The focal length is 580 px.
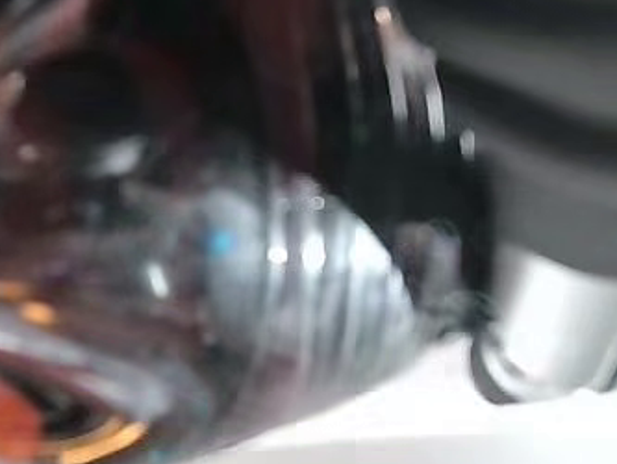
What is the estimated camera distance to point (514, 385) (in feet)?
0.436

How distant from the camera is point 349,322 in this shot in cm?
10.3

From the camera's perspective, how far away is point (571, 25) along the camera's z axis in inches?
2.84

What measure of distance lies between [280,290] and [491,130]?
1.58 inches

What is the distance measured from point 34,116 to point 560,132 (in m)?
0.072

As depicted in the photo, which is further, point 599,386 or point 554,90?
point 599,386

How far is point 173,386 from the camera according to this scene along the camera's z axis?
90mm

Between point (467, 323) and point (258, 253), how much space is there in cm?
5.2

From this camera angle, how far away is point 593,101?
79 mm

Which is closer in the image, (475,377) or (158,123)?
(158,123)

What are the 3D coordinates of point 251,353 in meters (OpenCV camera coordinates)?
(-0.010, 0.021, 0.096)

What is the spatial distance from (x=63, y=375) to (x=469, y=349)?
0.294 ft

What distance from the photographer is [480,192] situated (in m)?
0.107

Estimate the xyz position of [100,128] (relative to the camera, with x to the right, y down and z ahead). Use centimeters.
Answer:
(-2.9, -1.4, 7.9)

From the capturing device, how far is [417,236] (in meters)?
0.105

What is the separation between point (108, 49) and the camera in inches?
3.29

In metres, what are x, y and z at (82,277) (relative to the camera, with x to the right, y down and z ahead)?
(-0.032, 0.006, 0.079)

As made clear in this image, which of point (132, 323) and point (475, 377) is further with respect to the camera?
point (475, 377)

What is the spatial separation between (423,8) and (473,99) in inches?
0.60

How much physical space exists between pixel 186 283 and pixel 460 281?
0.178 ft

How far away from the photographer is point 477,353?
0.431 ft
